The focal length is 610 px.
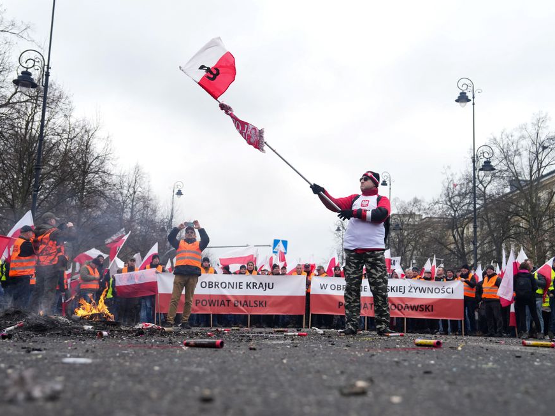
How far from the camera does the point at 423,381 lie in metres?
3.86

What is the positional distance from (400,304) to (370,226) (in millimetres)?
7672

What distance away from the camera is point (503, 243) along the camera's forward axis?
128 ft

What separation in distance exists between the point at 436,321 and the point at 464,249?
30817 mm

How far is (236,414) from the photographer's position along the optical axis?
283 centimetres

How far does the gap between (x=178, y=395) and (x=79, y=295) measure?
13.3m

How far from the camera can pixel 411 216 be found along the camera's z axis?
56.0 meters

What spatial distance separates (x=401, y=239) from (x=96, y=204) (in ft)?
95.4

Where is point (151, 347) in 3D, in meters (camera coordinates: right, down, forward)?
(-1.30, 1.44, 6.29)

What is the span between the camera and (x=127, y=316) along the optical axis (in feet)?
58.8

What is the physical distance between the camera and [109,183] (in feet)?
107

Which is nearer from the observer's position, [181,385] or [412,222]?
[181,385]

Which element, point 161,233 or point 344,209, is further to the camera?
point 161,233

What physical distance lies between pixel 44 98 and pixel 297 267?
32.1 feet

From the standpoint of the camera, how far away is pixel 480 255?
132 feet

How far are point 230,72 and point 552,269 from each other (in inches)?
366

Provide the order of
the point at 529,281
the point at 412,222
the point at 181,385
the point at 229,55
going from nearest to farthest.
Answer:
the point at 181,385
the point at 229,55
the point at 529,281
the point at 412,222

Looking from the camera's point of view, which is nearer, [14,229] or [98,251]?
[14,229]

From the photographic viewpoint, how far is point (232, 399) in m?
3.16

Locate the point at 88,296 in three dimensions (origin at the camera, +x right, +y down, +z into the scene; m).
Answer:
(-4.73, 2.21, 15.23)

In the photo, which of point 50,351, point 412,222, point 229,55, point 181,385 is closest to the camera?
point 181,385

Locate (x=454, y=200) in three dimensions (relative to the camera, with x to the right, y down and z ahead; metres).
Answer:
(12.95, -0.56, 44.04)

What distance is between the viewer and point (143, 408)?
2.88 metres
